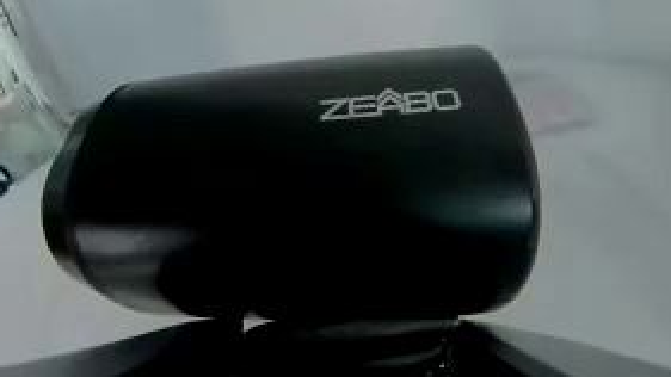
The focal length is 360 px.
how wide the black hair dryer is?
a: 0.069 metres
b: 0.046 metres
a
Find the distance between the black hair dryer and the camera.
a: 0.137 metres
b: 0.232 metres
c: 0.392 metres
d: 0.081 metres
d
